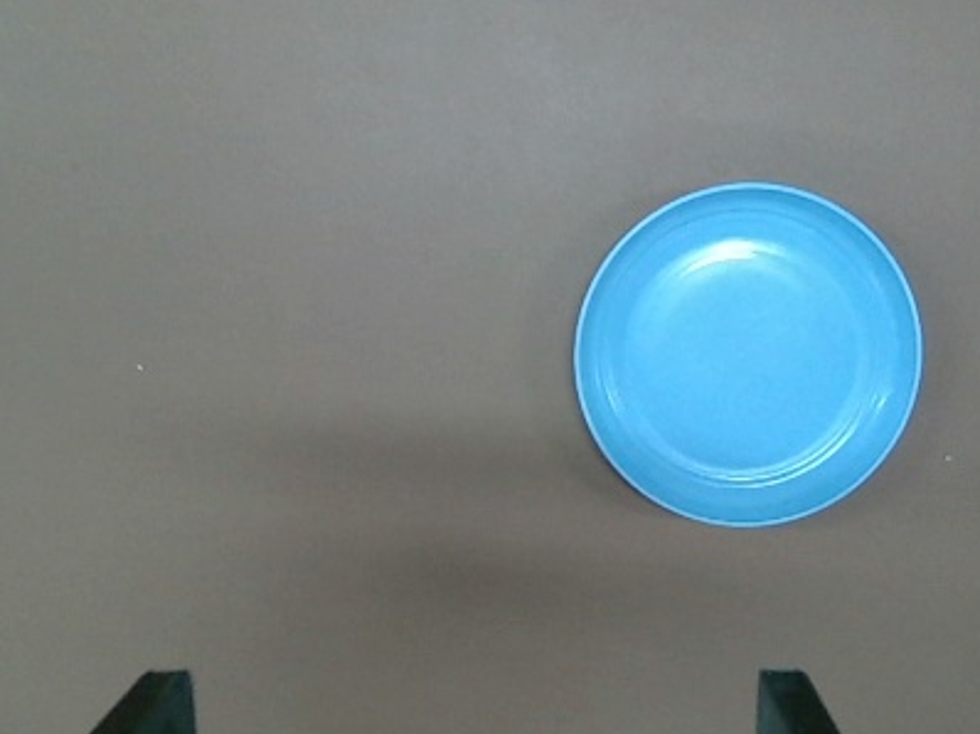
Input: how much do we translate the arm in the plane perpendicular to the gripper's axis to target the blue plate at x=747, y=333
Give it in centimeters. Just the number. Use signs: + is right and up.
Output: [13.1, 2.6]
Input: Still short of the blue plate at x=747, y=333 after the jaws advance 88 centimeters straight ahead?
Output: No
